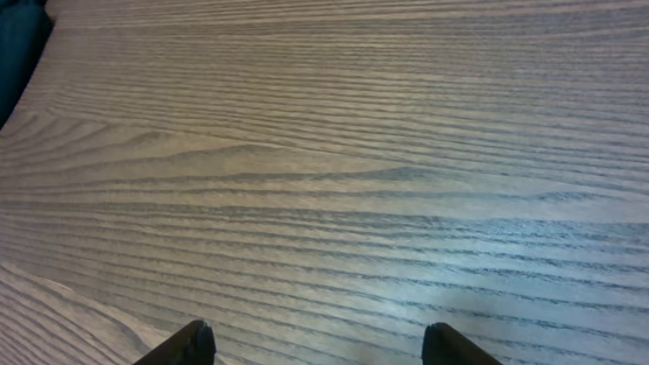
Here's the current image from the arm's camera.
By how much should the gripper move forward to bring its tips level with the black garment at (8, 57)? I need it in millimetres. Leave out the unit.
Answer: 298
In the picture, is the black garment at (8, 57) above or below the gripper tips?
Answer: above
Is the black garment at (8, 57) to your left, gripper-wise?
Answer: yes
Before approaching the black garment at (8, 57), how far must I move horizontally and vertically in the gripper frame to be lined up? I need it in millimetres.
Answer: left 288, up 50
